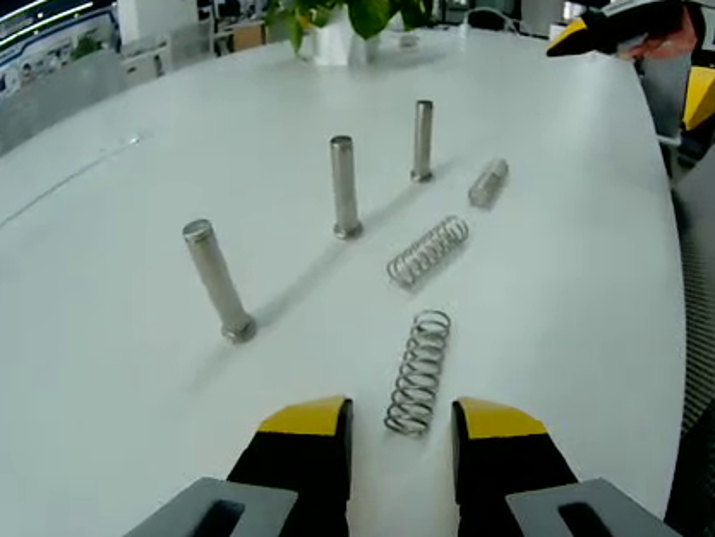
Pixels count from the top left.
Query: Which of the point at (86, 292) and the point at (535, 146) is at the front, depth-wise?
Result: the point at (86, 292)
Query: How far is the point at (306, 175) beyond the point at (643, 472) as seen from the camera? Use millimeters.
Result: approx. 183 millimetres
Query: Distance of the point at (98, 124) relative to the point at (86, 292)? Use millimeters.
Result: approx. 550 millimetres
Query: Report the depth value at the point at (98, 122). Use millimeters.
Result: approx. 531 millimetres
Query: The point at (98, 124) or the point at (606, 270): which one is farther away from the camera?
Result: the point at (98, 124)
